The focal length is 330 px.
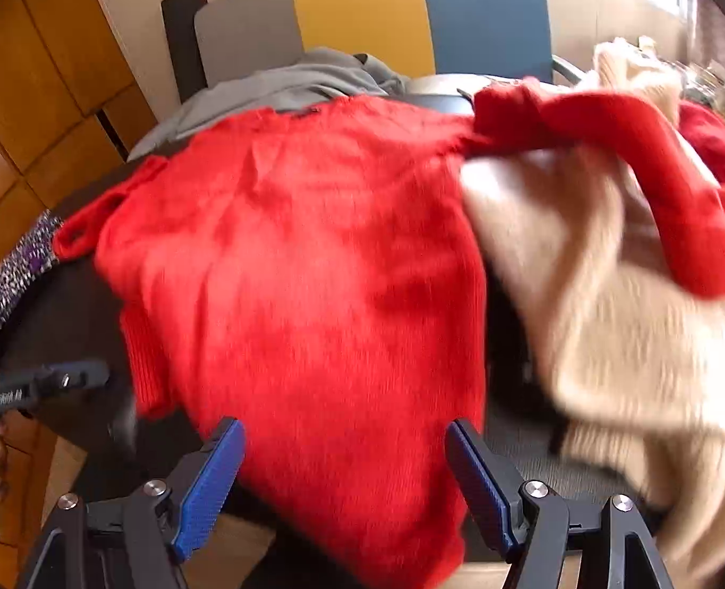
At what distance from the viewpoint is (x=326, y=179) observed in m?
0.28

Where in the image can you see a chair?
(361, 8)

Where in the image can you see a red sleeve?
(663, 183)

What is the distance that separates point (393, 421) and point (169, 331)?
0.13 m

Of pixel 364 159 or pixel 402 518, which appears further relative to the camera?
pixel 364 159

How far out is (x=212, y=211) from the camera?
0.28 m

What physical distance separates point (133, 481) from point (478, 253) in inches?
10.45

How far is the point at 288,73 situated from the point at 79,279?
721 millimetres

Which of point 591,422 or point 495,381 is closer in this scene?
point 591,422

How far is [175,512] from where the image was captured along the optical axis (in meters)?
0.06

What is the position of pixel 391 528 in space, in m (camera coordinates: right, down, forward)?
(0.014, 0.096, 0.110)

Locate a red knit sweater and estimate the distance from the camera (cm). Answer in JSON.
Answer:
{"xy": [301, 278], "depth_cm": 19.9}

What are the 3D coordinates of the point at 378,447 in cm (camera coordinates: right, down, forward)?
(0.8, 6.7, 13.2)

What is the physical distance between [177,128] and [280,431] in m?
0.98

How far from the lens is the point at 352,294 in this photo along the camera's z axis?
0.617 feet

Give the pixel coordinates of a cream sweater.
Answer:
(610, 306)

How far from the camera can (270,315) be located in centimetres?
17.8

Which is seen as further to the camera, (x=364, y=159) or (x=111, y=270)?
(x=364, y=159)

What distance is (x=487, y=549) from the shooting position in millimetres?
117

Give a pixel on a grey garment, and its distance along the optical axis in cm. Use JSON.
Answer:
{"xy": [292, 82], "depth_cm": 69.4}

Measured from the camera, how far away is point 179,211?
0.992 feet

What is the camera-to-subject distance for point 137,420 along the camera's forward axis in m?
0.18
